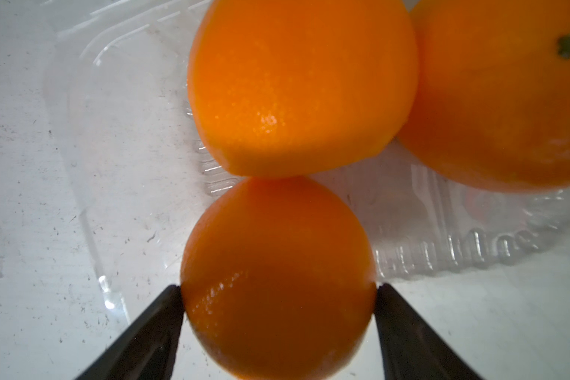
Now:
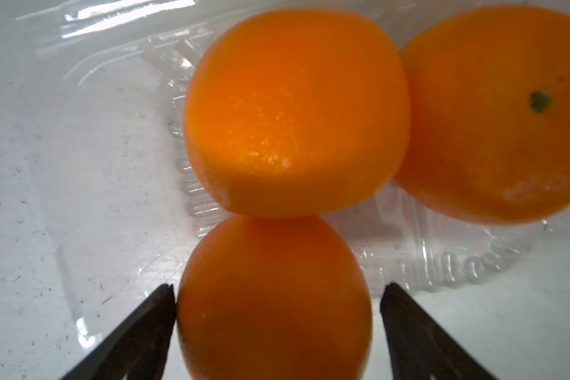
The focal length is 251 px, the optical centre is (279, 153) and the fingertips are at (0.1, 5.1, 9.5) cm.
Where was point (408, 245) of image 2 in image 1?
[431, 222]
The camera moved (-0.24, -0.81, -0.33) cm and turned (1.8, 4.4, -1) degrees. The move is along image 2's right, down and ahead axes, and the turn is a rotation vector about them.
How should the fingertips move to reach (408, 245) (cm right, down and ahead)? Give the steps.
Same point in image 1: (431, 222)
Lens distortion: small, but non-square pixels can throw off triangulation
Depth by eye ≈ 13.6 cm
Right of the camera ≈ 7.1 cm
Down from the camera ≈ 4.6 cm
Offset = (right, down, depth) - fingertips = (7.1, 4.6, 13.6) - (0.1, 5.1, 9.5) = (7.0, -0.5, 4.1) cm
Would closing now pinch that exact spot? no
